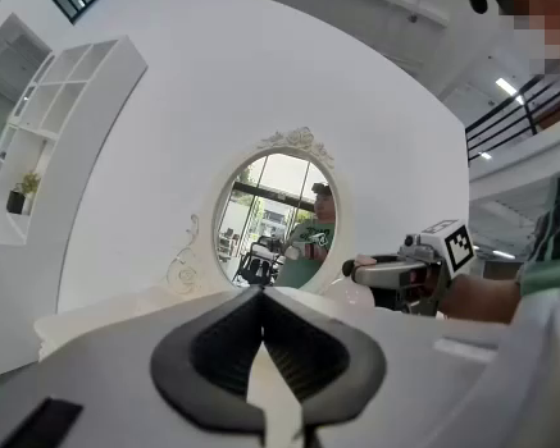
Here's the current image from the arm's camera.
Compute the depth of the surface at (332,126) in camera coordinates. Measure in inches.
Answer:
That's 30.0 inches.
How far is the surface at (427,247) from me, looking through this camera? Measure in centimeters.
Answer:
Somewhere near 27.4 centimeters.
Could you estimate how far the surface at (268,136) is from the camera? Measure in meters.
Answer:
Approximately 0.715 meters.
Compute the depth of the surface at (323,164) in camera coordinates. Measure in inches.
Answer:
Close to 28.0 inches.
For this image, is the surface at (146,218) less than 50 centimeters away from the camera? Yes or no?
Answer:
no
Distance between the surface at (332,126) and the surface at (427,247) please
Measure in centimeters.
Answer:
The distance is about 66.9 centimeters.
